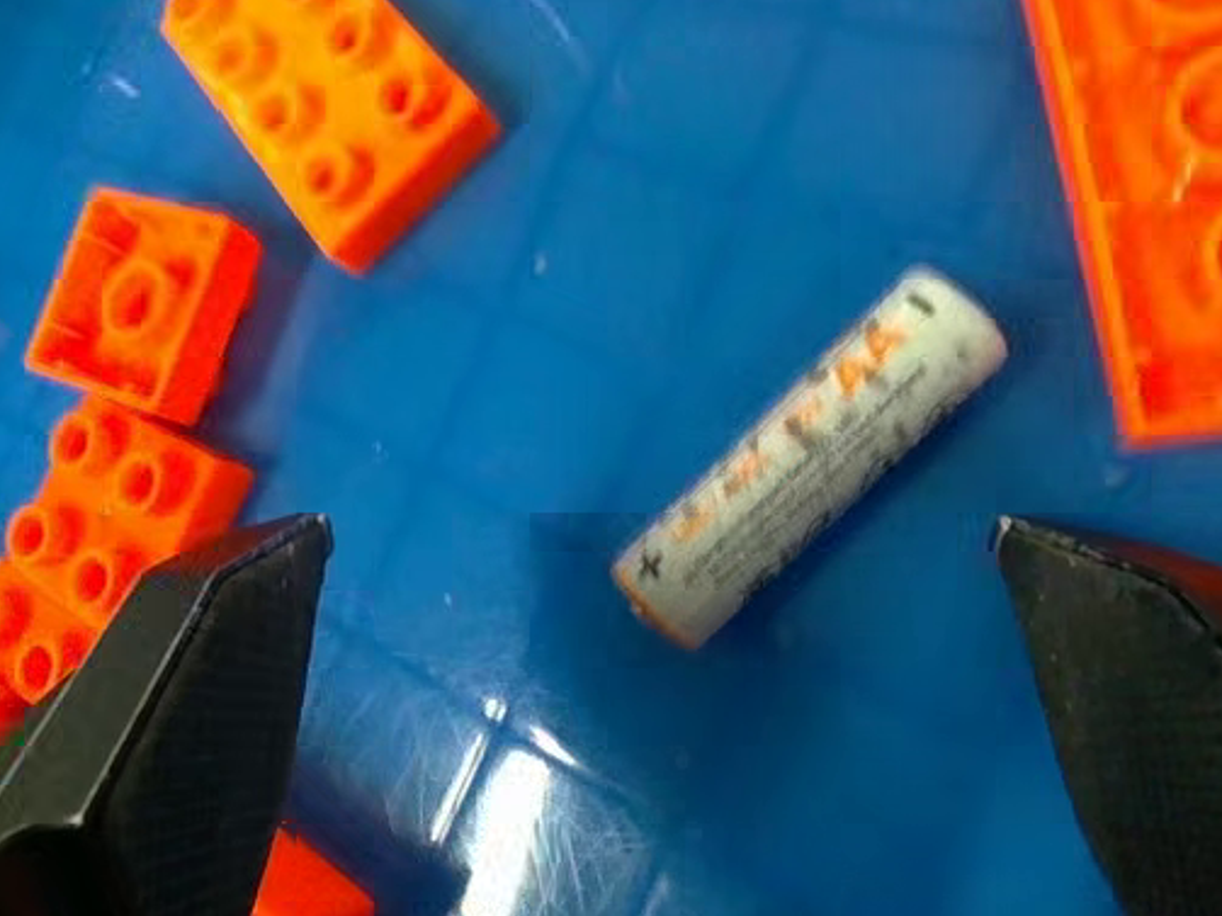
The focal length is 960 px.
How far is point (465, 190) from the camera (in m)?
0.148
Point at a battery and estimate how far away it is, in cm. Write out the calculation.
Location: (812, 455)
Endpoints: (640, 616), (976, 299)
Size in pixels = √((976 - 640)² + (616 - 299)²) = 462 px
True size ≈ 5.1 cm
Distance from the camera = focal length × true size / size in pixels = 960 × 5.1 / 462 = 10.6 cm
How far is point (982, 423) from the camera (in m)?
0.109
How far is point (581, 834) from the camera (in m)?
0.121
